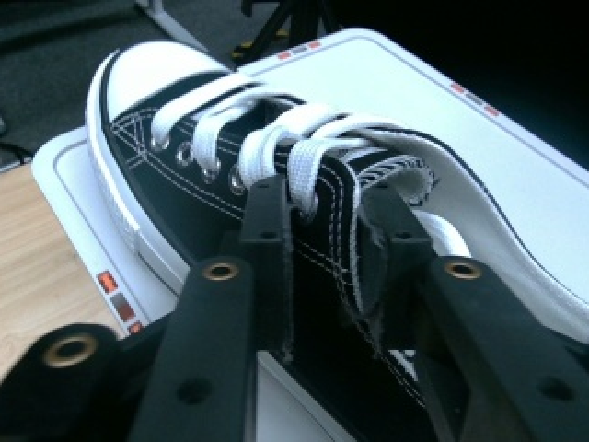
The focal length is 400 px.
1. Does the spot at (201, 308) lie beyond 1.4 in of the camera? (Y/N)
Y.
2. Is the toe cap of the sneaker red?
No, the toe cap is white.
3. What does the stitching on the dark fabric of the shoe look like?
It is light-coloured stitching that runs in double lines along the dark fabric.
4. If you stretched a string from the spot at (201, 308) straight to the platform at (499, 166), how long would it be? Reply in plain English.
The real-world distance between the spot at (201, 308) and the platform at (499, 166) is approximately 8.3 in.
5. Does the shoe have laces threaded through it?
Yes, laces are threaded through the shoe's eyelets.
